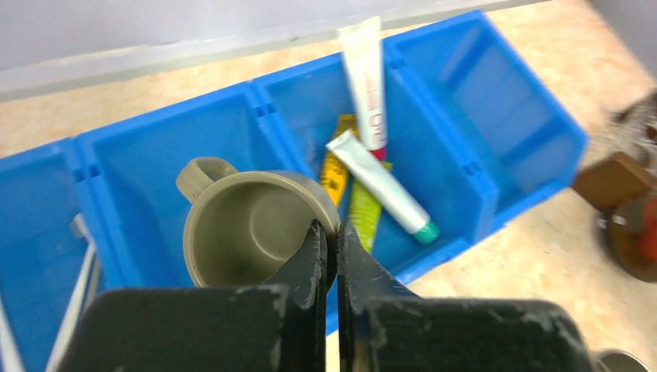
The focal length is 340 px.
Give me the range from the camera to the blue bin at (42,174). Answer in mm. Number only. 272
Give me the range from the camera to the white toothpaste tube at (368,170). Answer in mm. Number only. 378
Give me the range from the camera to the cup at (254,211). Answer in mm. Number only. 167
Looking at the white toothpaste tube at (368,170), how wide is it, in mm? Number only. 31
